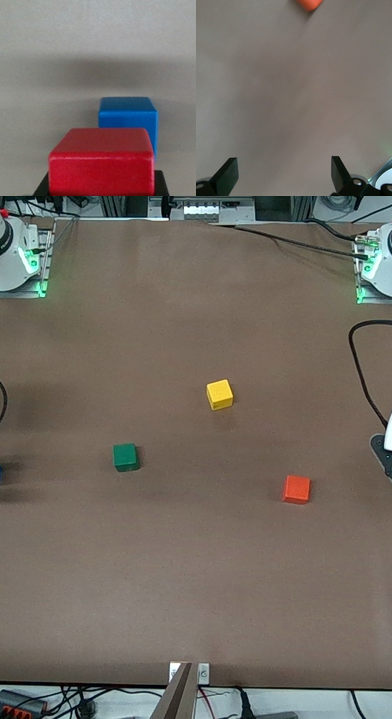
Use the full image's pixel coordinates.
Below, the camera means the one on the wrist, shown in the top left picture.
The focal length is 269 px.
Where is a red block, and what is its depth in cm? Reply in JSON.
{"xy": [101, 182], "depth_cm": 12.7}
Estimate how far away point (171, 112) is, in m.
0.272
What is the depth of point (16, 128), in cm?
26.7
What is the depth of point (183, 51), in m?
0.261
